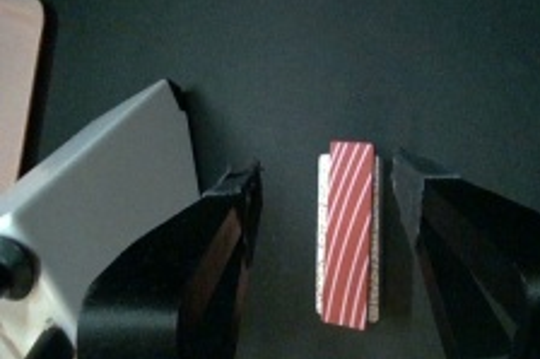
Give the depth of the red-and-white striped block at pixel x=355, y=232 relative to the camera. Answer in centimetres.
approximately 18.8 centimetres

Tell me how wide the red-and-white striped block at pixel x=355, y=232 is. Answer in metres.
approximately 0.020 metres

